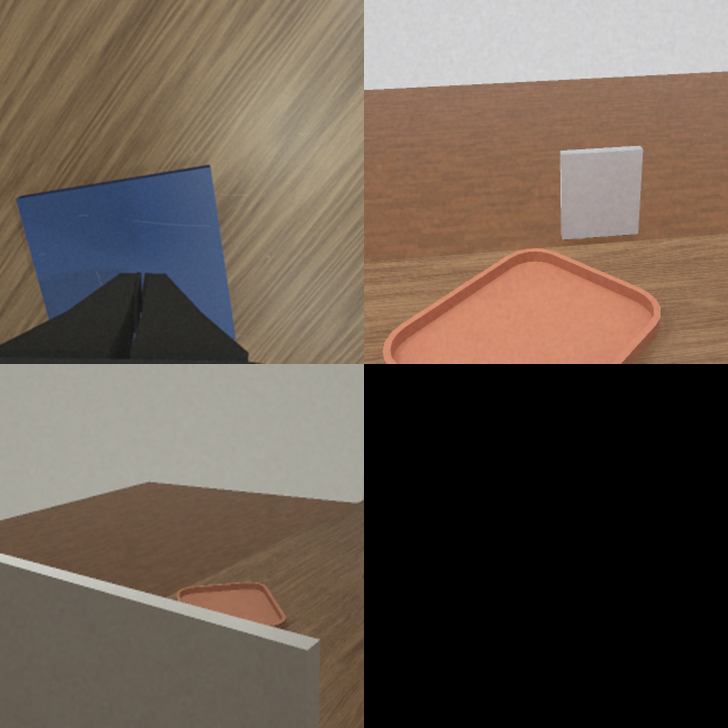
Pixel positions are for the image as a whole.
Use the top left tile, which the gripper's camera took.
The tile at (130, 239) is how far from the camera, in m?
0.160 meters

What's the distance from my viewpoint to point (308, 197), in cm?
16.3 centimeters

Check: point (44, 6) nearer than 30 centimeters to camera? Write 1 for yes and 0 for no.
1

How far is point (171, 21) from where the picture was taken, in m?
0.145 meters

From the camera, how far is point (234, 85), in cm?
15.1 centimeters

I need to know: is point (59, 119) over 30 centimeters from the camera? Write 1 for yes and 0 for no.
0

